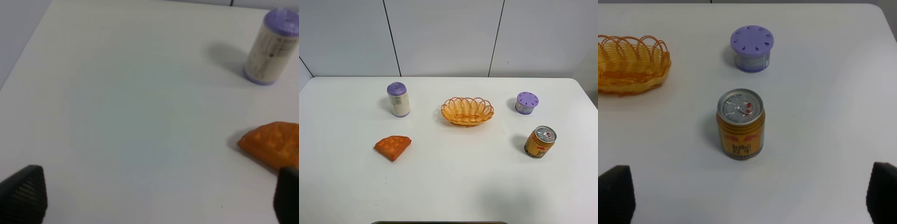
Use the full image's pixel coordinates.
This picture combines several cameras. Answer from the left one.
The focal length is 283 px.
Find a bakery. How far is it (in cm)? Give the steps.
Pixel: (273, 142)
Endpoints: (268, 123), (268, 165)
Size in pixels = 165 - 123 = 42 px
Real size ≈ 6.2 cm
Depth = focal length × real size / size in pixels = 283 × 6.2 / 42 = 41.8 cm
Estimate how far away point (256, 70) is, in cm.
49.7
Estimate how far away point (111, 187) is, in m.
0.386
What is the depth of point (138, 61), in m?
0.546
